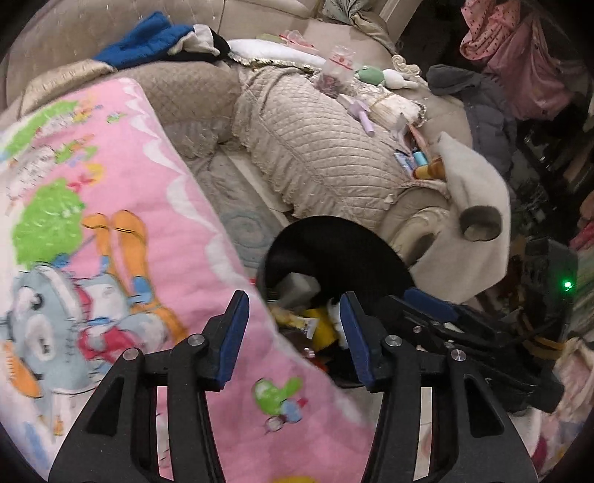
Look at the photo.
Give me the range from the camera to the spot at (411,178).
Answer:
26.0in
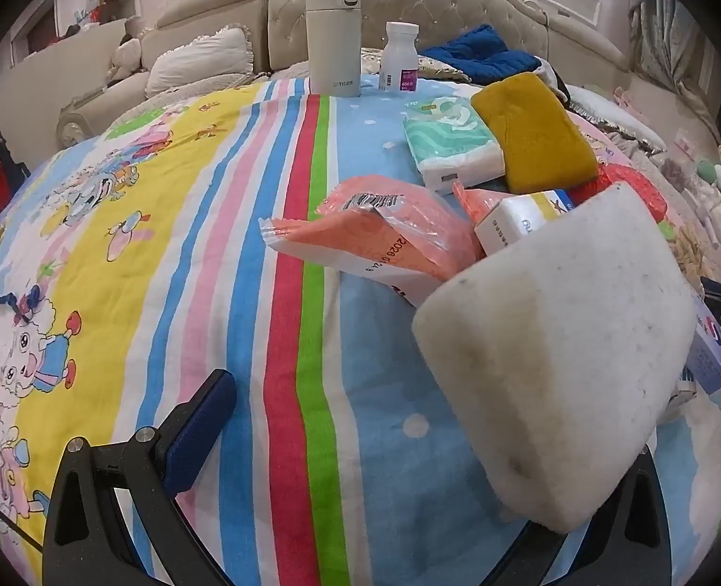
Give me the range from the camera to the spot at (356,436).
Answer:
3.5in
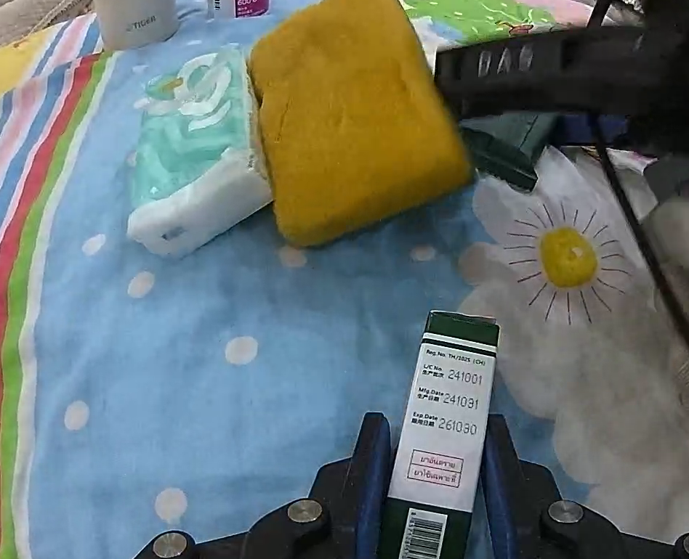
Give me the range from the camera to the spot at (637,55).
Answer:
3.3in
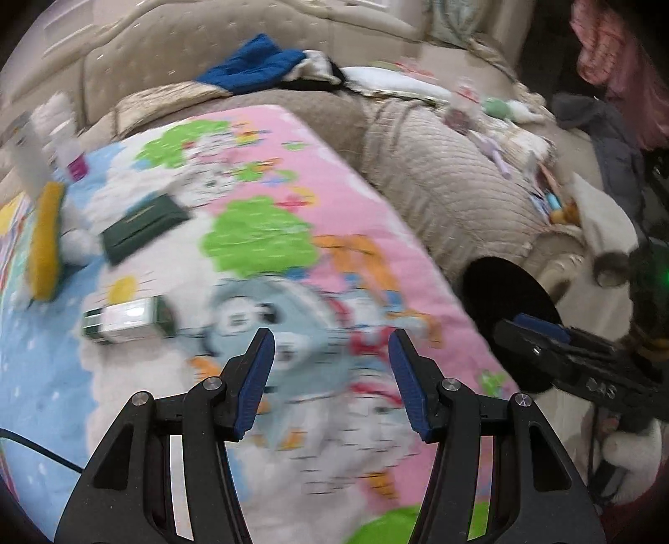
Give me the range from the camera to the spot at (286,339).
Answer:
6.0in
